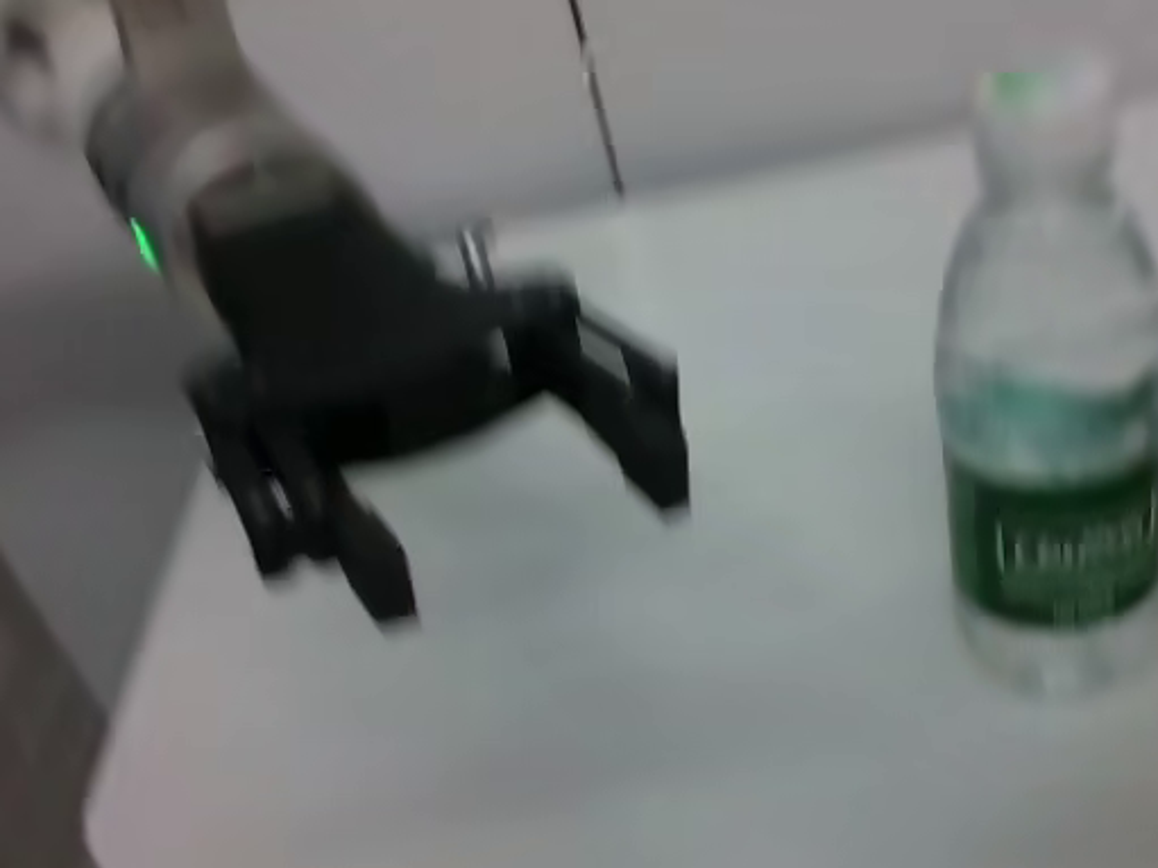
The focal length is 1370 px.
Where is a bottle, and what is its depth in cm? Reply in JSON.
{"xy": [1054, 345], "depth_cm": 33.6}
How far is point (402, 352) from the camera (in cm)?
32.9
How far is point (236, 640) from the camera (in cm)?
48.9
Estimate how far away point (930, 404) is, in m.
0.546
